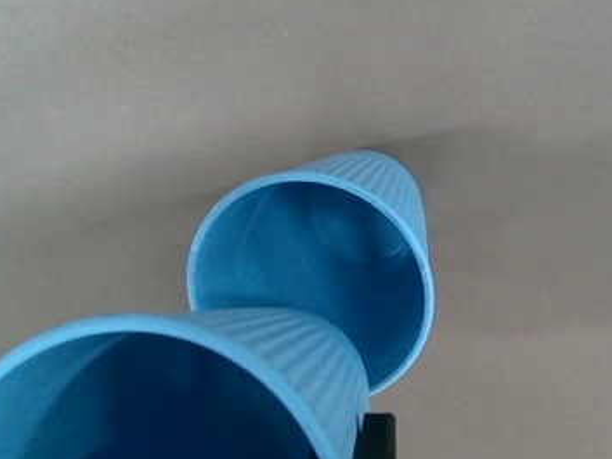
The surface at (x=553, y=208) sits 29.3 centimeters from the camera.
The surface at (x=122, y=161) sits 34.6 centimeters from the camera.
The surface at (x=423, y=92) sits 29.3 centimeters from the camera.
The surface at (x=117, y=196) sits 35.3 centimeters from the camera.
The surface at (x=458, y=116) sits 29.2 centimeters from the camera.
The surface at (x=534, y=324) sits 31.4 centimeters from the camera.
